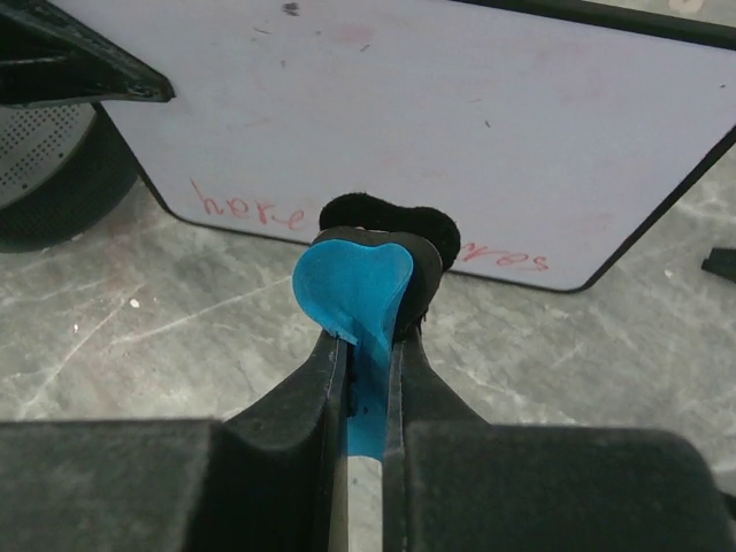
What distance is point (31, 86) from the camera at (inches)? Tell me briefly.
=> Along the camera's viewing axis, point (31, 86) is 9.3 in out.
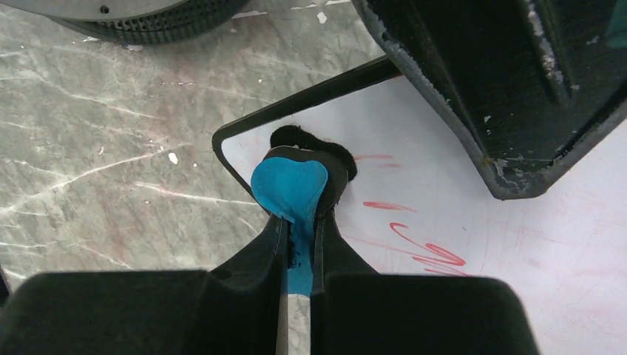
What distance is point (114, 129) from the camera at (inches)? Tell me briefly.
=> Along the camera's viewing axis, point (114, 129) is 8.5 in out.
